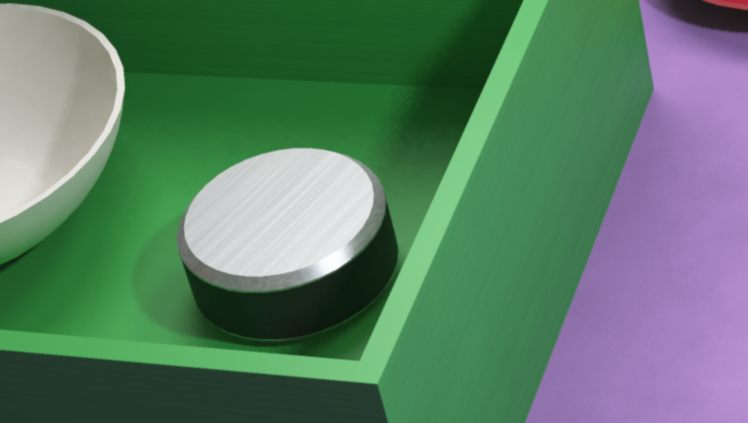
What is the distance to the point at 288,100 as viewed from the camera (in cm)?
119.0

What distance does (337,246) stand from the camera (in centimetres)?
105.2

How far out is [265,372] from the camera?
0.88 metres

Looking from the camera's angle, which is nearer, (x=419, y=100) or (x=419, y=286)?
(x=419, y=286)

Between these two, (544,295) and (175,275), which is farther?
(175,275)

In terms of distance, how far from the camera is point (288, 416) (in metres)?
0.89

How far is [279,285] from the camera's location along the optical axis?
104.6 centimetres

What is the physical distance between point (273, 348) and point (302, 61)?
17.2 cm

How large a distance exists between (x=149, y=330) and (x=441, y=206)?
204mm

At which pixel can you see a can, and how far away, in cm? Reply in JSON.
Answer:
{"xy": [287, 244], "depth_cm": 105.9}

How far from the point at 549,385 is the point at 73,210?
0.22 m

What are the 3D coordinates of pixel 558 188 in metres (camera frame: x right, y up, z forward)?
(0.070, 0.009, 1.034)

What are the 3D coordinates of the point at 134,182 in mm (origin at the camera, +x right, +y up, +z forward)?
(-103, 12, 1167)

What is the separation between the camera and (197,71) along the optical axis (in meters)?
1.22

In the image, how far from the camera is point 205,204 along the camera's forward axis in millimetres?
1088

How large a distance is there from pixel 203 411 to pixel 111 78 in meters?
0.28

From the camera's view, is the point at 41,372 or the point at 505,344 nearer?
the point at 41,372

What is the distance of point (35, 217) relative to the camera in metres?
1.09
